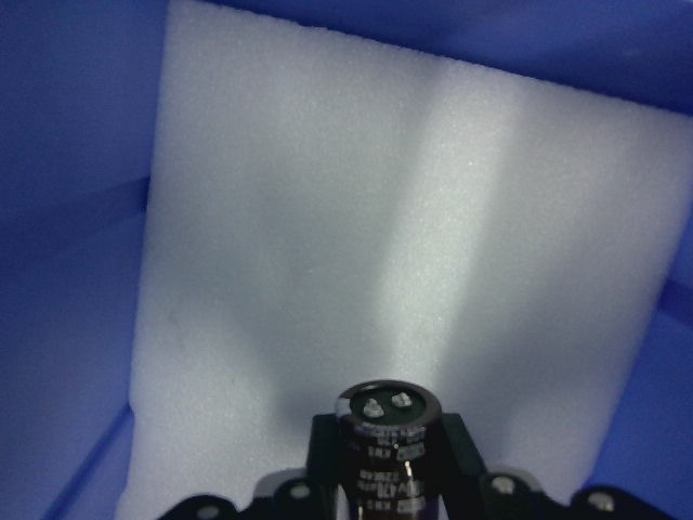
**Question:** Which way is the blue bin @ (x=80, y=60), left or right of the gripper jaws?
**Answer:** That's left.

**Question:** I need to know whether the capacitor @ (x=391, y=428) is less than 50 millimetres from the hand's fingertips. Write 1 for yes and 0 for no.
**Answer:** 1

